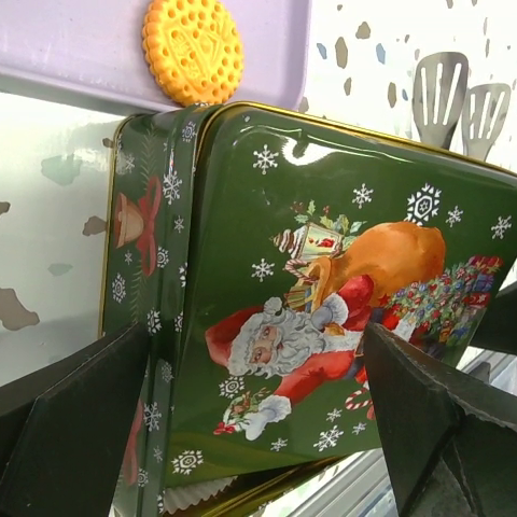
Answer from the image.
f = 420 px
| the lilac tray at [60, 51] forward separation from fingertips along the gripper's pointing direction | 7.4 cm |
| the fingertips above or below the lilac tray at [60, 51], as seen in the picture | Below |
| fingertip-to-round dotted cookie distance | 12.1 cm |
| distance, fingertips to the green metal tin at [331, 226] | 4.7 cm |
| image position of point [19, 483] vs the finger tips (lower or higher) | Lower |
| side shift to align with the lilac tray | Left by 6.8 cm |
